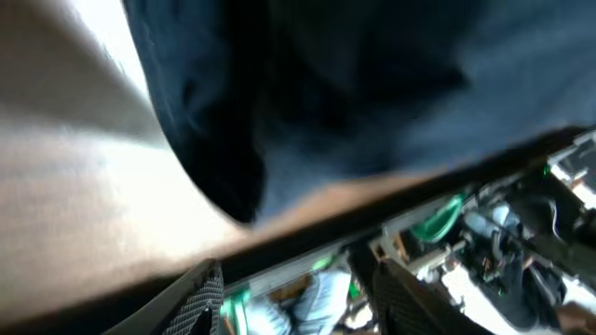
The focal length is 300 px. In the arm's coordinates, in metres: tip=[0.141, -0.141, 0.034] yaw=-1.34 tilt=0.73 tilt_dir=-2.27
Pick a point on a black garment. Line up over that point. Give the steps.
Black garment: at (315, 92)
Where the gripper would land: (243, 165)
Error right in the picture ≈ 0.031 m
Error up in the picture ≈ 0.022 m
Picture right, in the arm's axes = (cos(yaw), sin(yaw)) = (cos(-1.34), sin(-1.34)) = (0.229, -0.973)
Picture up, in the arm's axes = (-sin(yaw), cos(yaw)) = (0.973, 0.229)
Move = error right × picture right + error up × picture up = 0.031 × (0.229, -0.973) + 0.022 × (0.973, 0.229) = (0.029, -0.025) m
Target = tip + move = (0.141, -0.141) + (0.029, -0.025) = (0.170, -0.166) m
Length of the move = √(0.029² + (-0.025)²) = 0.038 m
Lined up before the move (within 0.02 m)? 0.038 ≥ 0.02, so no
